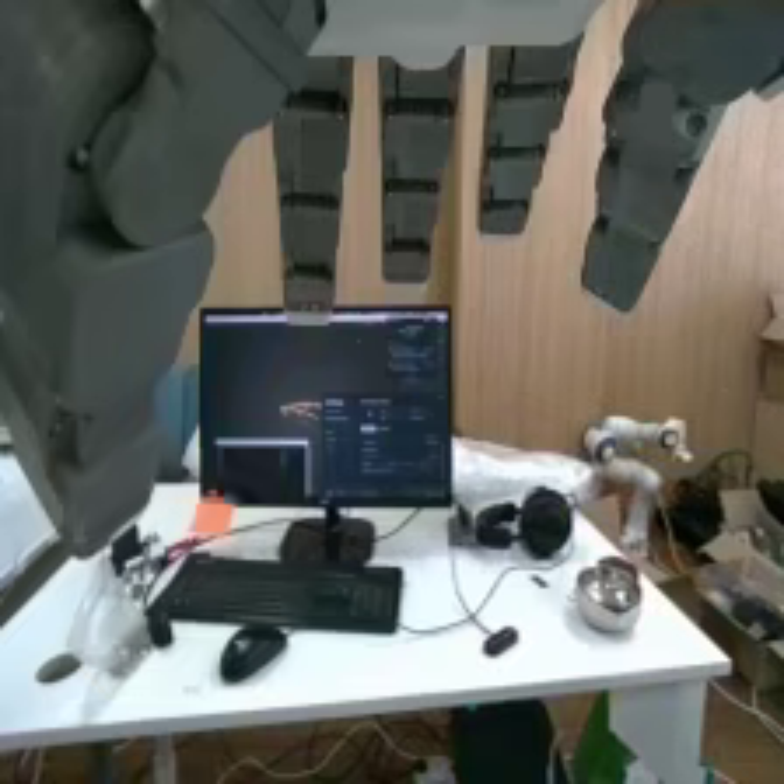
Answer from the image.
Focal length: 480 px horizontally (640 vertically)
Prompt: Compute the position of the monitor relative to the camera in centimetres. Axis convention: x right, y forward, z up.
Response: (-8.9, 102.7, -3.4)

